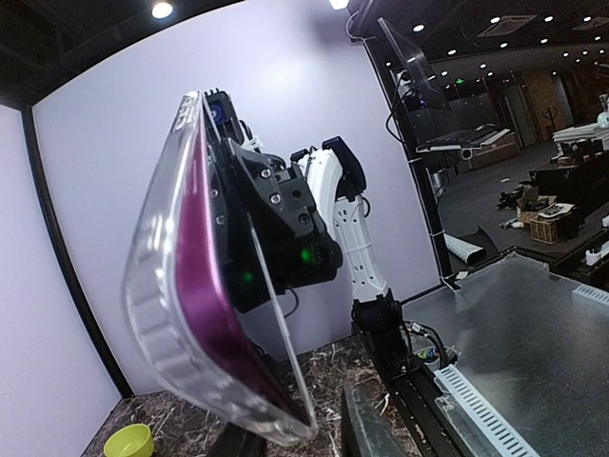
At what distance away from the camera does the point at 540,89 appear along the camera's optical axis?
4.197 meters

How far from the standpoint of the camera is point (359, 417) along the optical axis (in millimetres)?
72

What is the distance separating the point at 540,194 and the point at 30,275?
4.112 m

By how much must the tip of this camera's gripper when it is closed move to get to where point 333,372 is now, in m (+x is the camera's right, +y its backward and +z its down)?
(0.076, -0.556, 0.251)

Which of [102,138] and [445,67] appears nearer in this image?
[102,138]

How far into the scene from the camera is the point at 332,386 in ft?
1.969

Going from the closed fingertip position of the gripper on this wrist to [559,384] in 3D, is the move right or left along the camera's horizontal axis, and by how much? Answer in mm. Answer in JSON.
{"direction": "right", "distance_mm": 389}

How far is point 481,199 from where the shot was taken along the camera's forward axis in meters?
4.616

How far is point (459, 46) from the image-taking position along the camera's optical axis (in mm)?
4048

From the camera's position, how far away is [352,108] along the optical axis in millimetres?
784

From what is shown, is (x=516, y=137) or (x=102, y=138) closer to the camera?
(x=102, y=138)

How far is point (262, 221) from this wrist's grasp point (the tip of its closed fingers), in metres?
0.121

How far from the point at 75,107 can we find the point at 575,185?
377.1 centimetres

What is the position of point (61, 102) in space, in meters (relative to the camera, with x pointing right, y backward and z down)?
(-0.698, -0.744, -0.377)

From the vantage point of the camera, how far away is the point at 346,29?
0.746 meters

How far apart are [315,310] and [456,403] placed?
0.458 m

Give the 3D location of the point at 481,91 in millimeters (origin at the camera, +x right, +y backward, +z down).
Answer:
(2865, -4211, -2135)

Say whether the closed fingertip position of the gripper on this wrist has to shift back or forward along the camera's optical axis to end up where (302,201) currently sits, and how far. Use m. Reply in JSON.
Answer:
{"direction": "forward", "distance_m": 0.145}

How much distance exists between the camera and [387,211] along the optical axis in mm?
823

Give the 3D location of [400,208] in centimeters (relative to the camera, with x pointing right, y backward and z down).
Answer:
(27.0, -82.3, -5.6)

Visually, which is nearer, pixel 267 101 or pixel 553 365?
pixel 553 365

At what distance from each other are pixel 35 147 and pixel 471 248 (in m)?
3.273

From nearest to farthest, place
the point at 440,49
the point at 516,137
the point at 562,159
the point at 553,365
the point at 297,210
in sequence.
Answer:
the point at 297,210
the point at 553,365
the point at 562,159
the point at 440,49
the point at 516,137

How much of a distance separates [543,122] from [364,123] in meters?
5.604

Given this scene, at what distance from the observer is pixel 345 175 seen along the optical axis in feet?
1.790

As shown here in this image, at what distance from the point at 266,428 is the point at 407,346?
60.0 cm

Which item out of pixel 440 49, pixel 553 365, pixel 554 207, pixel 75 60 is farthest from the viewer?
pixel 440 49
